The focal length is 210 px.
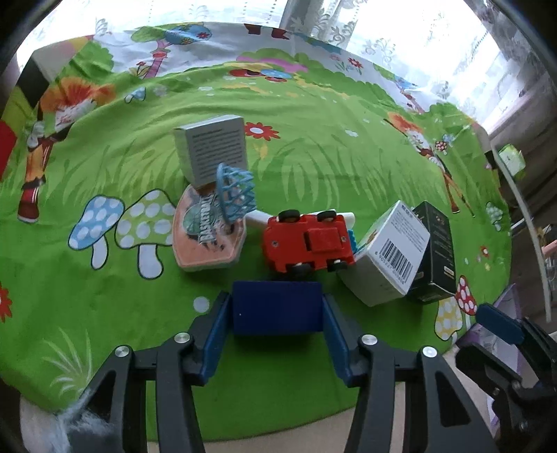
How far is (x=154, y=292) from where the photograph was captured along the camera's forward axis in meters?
0.115

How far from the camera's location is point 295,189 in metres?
0.176

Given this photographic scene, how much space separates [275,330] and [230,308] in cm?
2.7

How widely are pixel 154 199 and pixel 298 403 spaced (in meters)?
0.173

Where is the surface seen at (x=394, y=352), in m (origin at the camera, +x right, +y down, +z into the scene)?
(0.049, 0.045, 0.069)

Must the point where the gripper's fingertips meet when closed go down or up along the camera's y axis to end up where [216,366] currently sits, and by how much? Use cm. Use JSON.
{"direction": "down", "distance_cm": 1.8}

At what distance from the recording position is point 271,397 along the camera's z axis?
0.105m

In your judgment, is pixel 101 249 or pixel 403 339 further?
pixel 403 339

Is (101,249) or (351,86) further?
(351,86)

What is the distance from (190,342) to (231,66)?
38.1 centimetres

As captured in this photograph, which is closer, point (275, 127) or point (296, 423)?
point (296, 423)

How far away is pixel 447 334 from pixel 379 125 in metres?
0.317

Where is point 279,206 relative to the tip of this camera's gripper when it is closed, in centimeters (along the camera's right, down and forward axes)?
(0.4, -6.2, 3.4)

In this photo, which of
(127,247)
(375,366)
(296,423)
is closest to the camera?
(375,366)

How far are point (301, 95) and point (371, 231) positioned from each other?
9.50 inches

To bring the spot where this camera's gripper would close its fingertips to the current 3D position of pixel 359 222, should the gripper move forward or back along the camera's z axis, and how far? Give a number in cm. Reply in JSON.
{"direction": "forward", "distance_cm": 4.7}

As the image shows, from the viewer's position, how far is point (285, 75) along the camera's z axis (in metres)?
0.299

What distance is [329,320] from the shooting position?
9.6 cm

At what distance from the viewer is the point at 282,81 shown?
0.921 feet

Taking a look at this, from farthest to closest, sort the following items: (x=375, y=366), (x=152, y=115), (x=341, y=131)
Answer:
(x=341, y=131), (x=152, y=115), (x=375, y=366)

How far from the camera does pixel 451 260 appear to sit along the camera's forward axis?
0.452ft

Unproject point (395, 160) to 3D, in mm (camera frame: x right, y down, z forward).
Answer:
(165, -110, 246)

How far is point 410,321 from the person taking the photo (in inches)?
5.83

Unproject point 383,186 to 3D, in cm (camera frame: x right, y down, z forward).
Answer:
(12.0, -6.0, 20.9)

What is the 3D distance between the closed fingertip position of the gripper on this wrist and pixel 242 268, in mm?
27

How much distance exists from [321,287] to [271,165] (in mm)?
118

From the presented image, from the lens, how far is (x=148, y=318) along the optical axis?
0.107m
